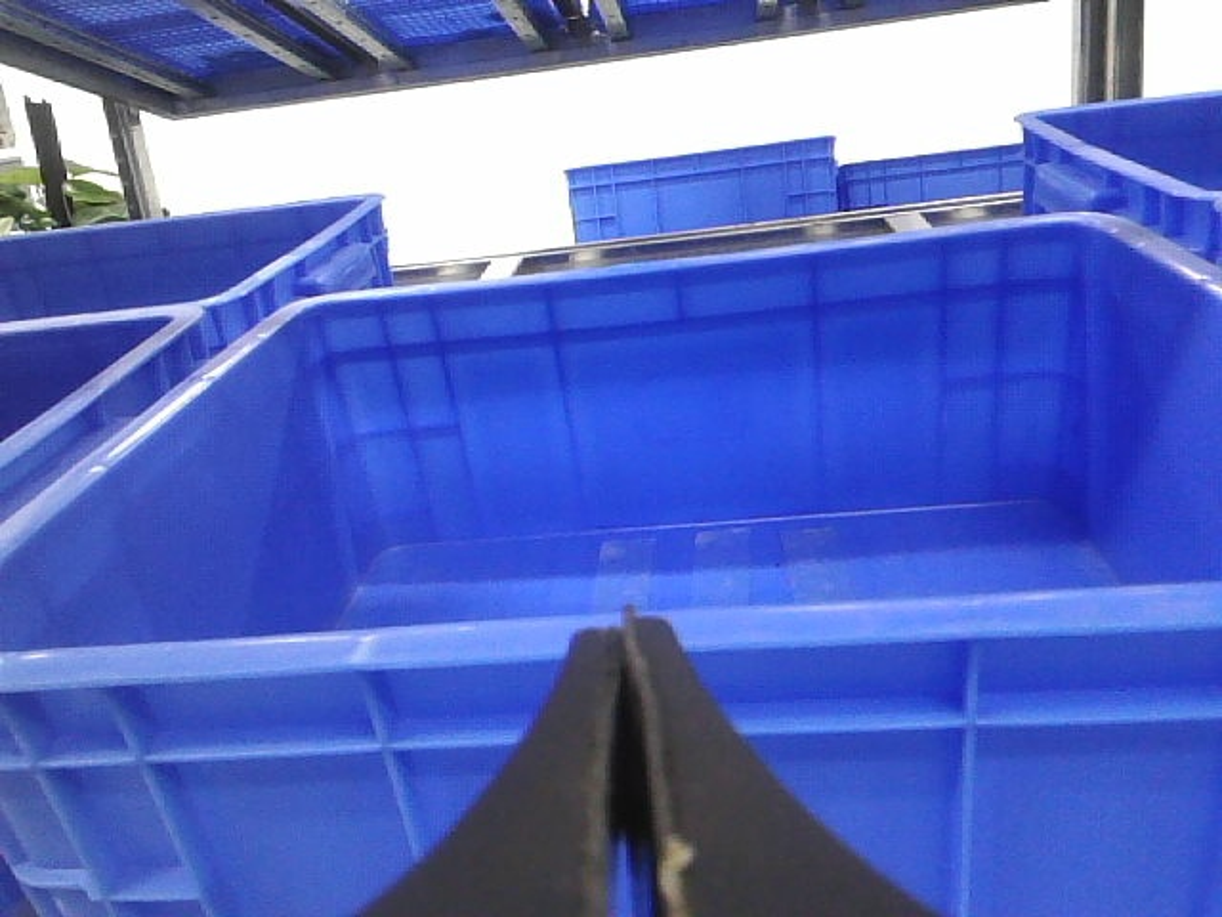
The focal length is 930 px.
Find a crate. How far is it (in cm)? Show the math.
Pixel: (774, 180)
Endpoints: (571, 207), (834, 173)
Apparent size = sqrt((834 - 571)**2 + (207 - 173)**2) = 265 px
True size ~ 39.5 cm
Depth = focal length * true size / apparent size = 930 * 39.5 / 265 = 138.6 cm
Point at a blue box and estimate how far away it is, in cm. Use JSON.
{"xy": [1159, 180], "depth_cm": 50.6}
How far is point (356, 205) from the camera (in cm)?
80.3
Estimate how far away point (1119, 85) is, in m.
1.666
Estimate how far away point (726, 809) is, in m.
0.075
